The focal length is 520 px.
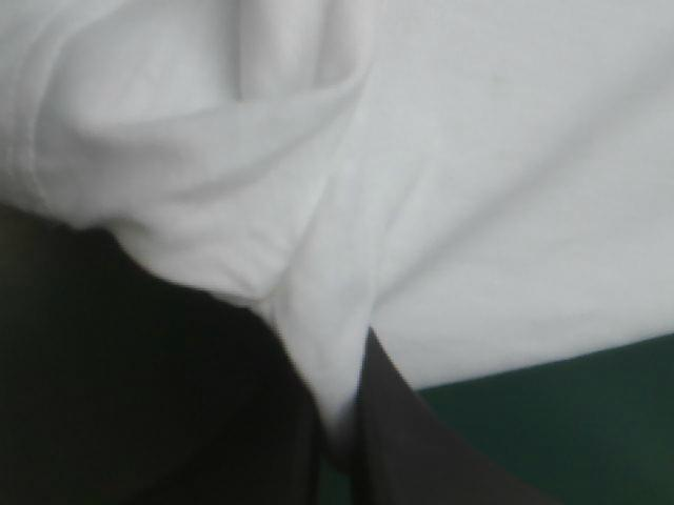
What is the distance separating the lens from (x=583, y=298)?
136mm

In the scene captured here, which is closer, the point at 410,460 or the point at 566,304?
the point at 410,460

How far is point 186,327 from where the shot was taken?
11.2 centimetres

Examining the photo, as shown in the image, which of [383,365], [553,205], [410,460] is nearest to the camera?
[410,460]

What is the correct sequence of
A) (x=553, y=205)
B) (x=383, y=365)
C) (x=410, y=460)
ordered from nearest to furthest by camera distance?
(x=410, y=460) < (x=383, y=365) < (x=553, y=205)

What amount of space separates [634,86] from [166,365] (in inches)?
5.00

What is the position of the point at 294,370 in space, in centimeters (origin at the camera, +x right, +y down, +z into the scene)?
(-0.7, 2.6, 9.3)

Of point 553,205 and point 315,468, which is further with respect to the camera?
point 553,205

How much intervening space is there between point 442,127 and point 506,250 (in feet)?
0.115

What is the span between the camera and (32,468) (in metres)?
0.112

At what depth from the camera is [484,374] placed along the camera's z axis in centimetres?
13.0

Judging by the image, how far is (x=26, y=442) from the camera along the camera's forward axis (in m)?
0.110

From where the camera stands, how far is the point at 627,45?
0.124 metres

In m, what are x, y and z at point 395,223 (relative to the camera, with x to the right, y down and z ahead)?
(0.014, -0.001, 0.113)

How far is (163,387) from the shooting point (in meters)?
0.114

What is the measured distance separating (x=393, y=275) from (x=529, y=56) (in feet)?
0.192

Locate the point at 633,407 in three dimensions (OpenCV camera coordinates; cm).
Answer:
(8.3, 5.0, 14.5)

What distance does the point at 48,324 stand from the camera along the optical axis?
106 millimetres

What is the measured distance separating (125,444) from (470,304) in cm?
8.4

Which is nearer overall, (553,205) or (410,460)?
(410,460)

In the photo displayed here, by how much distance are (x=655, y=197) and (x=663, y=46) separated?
0.123ft

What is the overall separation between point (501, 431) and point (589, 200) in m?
0.064

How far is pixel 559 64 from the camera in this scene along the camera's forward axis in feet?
0.397
